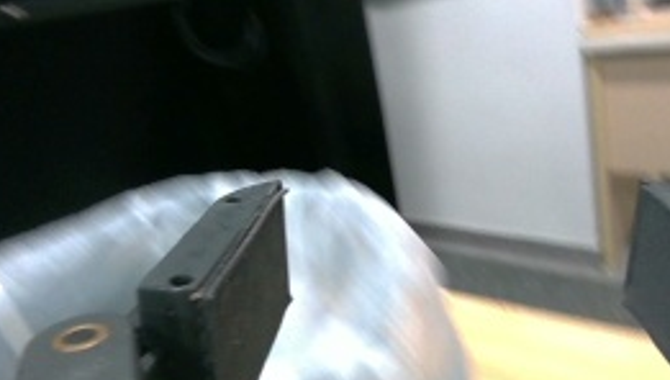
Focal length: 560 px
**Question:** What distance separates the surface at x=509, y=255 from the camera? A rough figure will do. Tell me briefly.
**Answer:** From the viewpoint of this photo, the surface at x=509, y=255 is 1.9 m away.

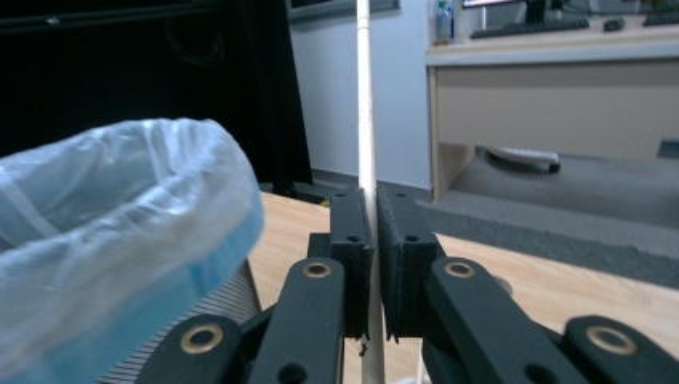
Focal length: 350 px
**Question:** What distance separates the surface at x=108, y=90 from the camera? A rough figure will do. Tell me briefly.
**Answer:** From the viewpoint of this photo, the surface at x=108, y=90 is 1.3 m away.

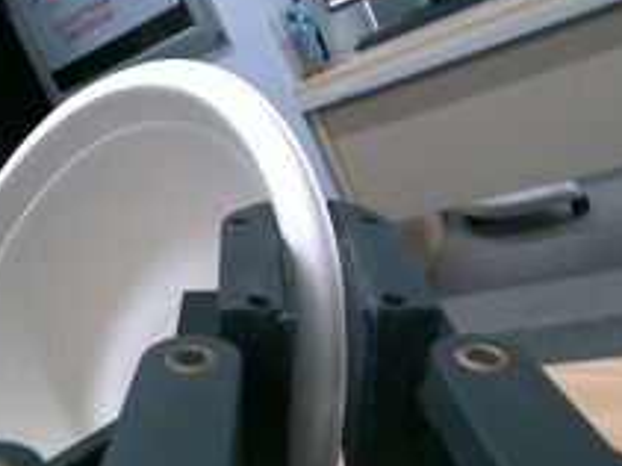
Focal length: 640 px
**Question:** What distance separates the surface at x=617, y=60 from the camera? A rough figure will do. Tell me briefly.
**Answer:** From the viewpoint of this photo, the surface at x=617, y=60 is 1.4 m away.

